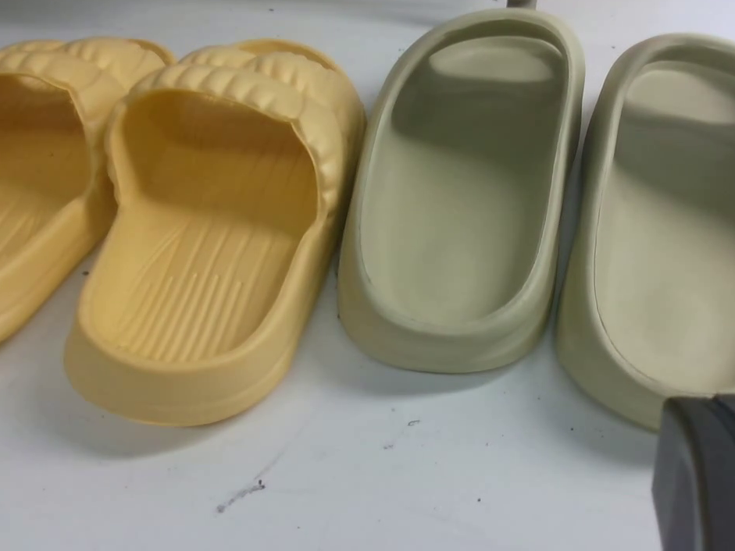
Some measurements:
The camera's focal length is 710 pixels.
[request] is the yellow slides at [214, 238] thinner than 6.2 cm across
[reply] No
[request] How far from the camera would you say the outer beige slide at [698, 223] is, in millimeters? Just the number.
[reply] 304
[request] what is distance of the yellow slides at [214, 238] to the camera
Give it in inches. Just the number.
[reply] 12.1
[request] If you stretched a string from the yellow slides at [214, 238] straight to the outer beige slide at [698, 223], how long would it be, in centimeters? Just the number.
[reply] 20.9
